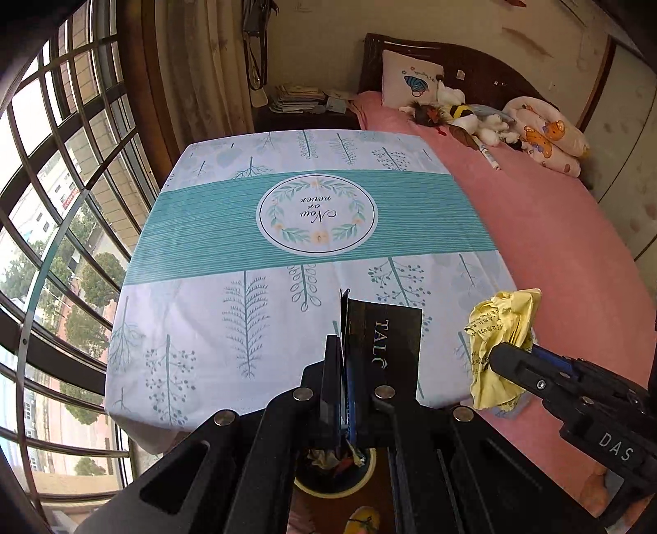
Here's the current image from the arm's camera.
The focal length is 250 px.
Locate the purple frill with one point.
This image doesn't seem to have a purple frill in it.

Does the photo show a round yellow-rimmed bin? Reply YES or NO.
YES

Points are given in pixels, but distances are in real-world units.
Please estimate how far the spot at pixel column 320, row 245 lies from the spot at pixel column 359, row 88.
57.9 inches

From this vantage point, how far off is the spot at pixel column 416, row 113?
39.9 inches

